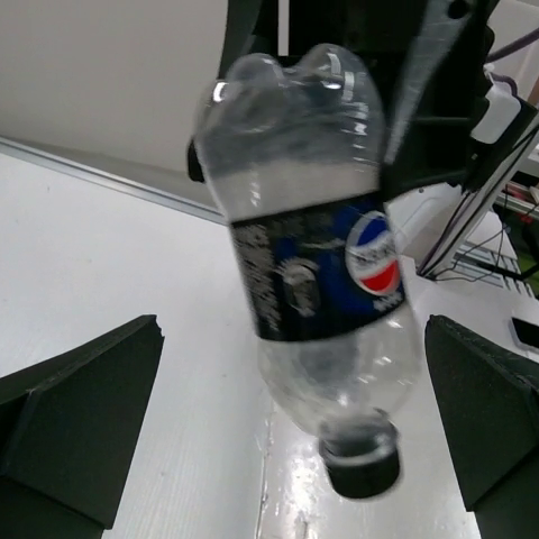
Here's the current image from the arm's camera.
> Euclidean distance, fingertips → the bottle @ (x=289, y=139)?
The gap is 6.0 cm.
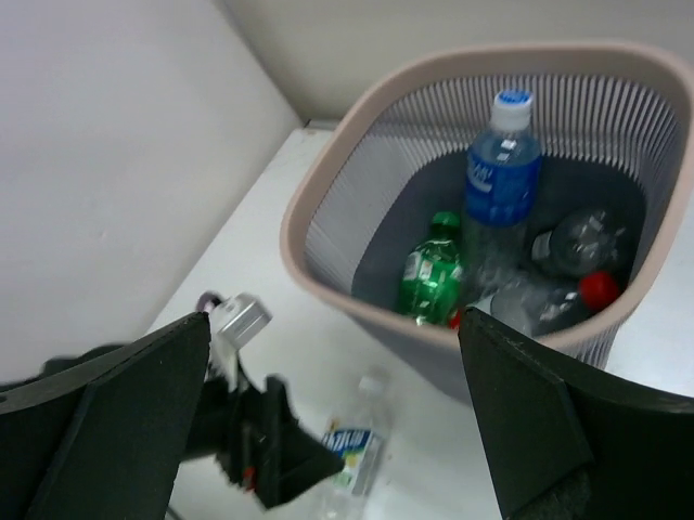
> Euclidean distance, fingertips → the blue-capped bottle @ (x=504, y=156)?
The gap is 28.5 cm.
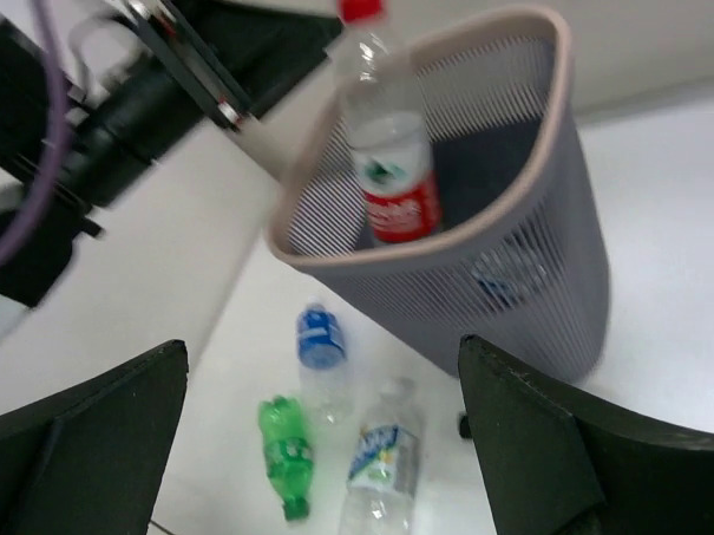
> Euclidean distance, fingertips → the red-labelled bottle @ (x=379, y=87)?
The gap is 25.5 cm.
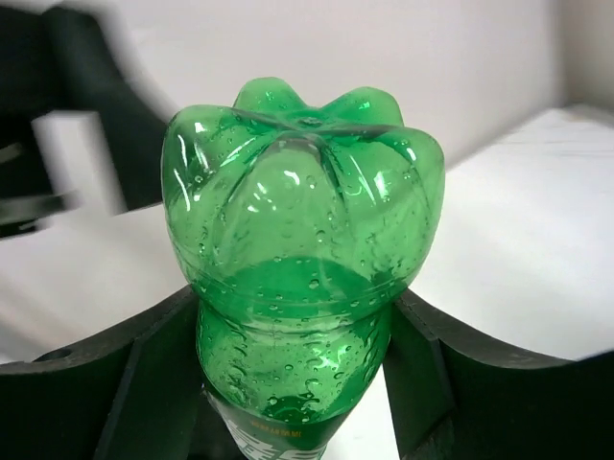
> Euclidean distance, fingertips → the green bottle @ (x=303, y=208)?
The gap is 6.8 cm.
